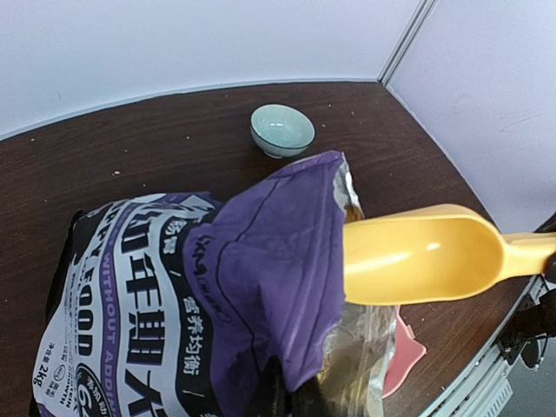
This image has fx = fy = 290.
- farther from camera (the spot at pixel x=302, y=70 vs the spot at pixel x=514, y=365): The spot at pixel x=302, y=70.
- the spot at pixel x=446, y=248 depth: 153 mm.
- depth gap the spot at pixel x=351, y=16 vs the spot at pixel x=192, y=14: 156 mm.
